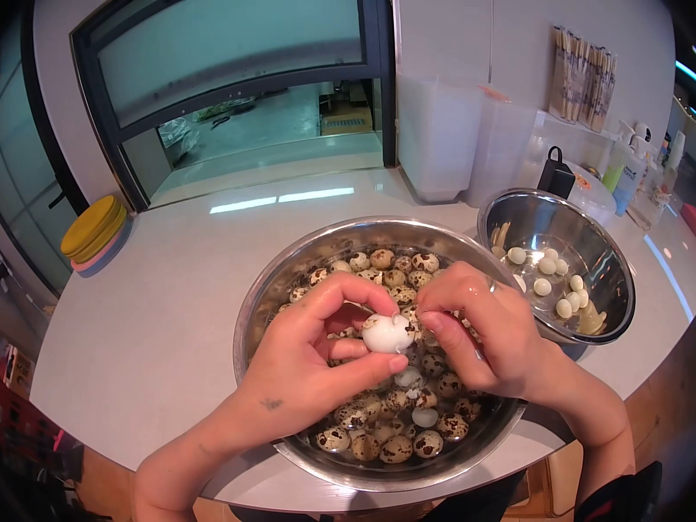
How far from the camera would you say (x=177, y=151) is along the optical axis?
2.593ft

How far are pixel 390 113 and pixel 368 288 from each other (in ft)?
1.590

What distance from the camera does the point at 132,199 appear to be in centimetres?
55.3

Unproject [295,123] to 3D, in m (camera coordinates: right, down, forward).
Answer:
(-0.212, -0.558, 0.968)

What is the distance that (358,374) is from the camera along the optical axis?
0.434 ft

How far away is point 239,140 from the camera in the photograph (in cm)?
92.0

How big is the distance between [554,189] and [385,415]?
0.460 meters

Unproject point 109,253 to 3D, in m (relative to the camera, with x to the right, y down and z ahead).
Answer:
(-0.579, -0.017, 0.453)

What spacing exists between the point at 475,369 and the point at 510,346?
0.029m

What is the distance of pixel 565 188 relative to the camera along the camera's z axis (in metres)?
0.354

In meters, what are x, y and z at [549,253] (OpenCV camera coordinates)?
(0.340, -0.012, 0.356)

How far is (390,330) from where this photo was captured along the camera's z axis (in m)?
0.140

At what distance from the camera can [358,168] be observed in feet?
1.970

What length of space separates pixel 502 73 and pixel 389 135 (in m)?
0.312

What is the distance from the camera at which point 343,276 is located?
14.1 cm

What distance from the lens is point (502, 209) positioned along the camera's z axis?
32.3cm

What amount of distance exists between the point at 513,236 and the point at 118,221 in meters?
0.829
